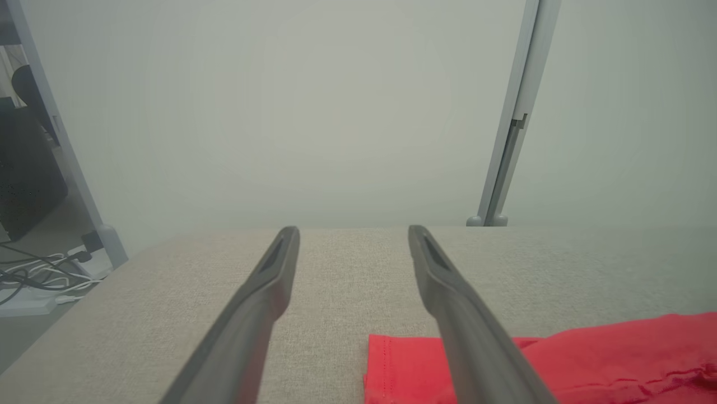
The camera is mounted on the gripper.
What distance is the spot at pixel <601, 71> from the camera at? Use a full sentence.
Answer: Relative to the camera, the spot at pixel <601, 71> sits at a depth of 583 millimeters.
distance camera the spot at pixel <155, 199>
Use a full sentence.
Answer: The spot at pixel <155, 199> sits 631 millimeters from the camera.
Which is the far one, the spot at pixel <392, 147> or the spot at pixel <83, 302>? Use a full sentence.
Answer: Of the spot at pixel <392, 147> and the spot at pixel <83, 302>, the more distant from the viewpoint is the spot at pixel <392, 147>.
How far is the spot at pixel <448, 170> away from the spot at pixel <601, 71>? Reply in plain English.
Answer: Straight-line distance, the spot at pixel <448, 170> to the spot at pixel <601, 71>: 396 millimeters.
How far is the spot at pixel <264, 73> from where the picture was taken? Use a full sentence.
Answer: From the viewpoint of this photo, the spot at pixel <264, 73> is 538 millimeters away.
